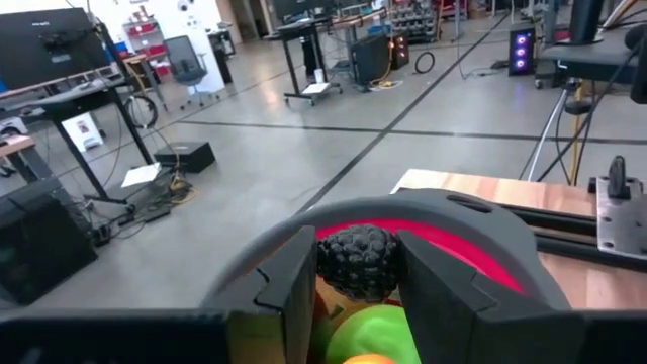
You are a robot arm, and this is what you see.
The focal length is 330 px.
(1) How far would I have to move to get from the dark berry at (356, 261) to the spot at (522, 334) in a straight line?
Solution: Approx. 4.9 centimeters.
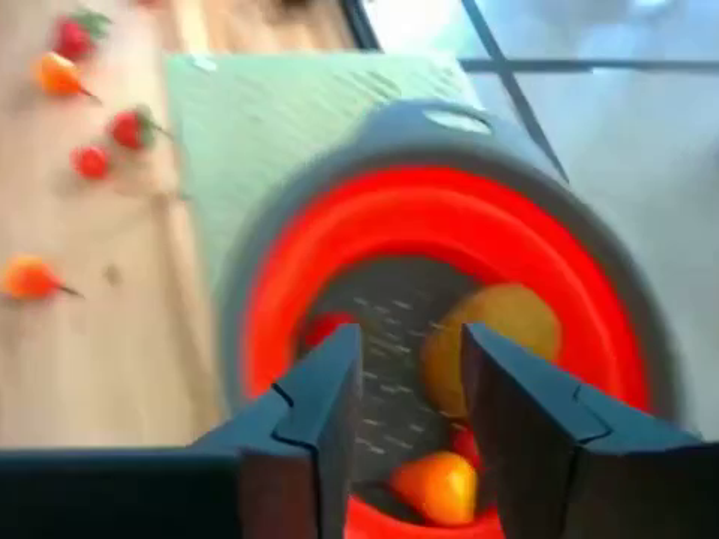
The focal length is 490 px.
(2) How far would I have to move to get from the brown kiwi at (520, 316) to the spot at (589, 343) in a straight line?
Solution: Approx. 4.3 centimeters.
